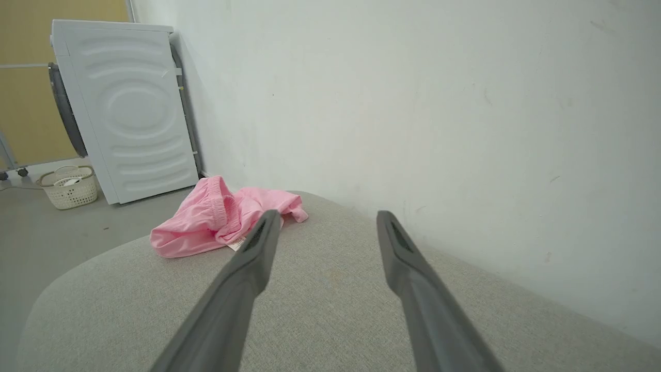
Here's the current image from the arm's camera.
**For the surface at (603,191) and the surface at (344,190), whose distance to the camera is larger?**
The surface at (344,190).

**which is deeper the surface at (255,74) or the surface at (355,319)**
The surface at (255,74).

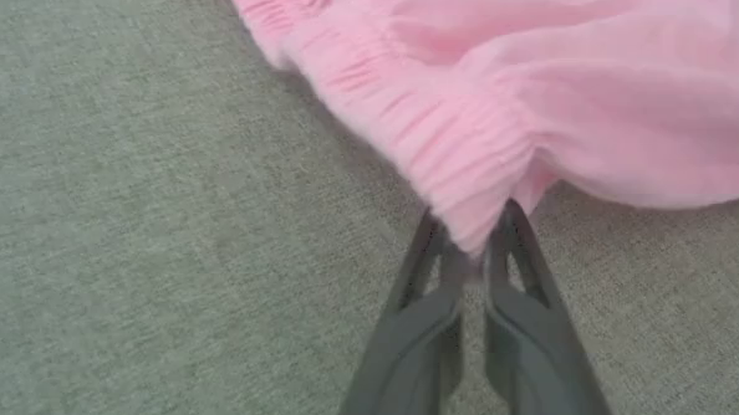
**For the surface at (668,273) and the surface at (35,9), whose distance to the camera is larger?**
The surface at (35,9).

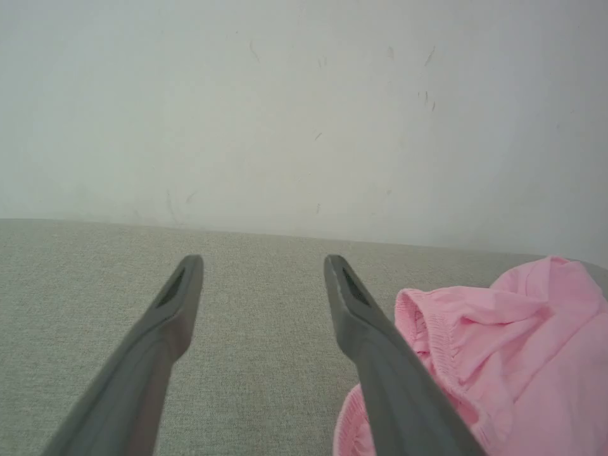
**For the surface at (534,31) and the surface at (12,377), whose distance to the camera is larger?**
The surface at (534,31).

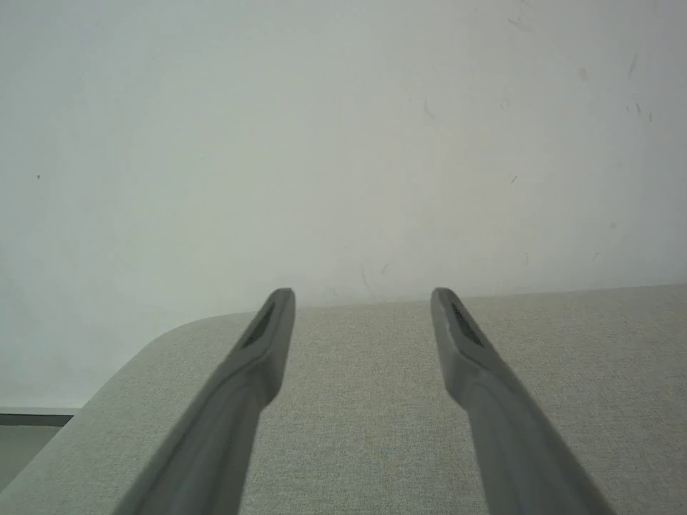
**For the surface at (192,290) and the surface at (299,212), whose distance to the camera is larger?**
The surface at (192,290).

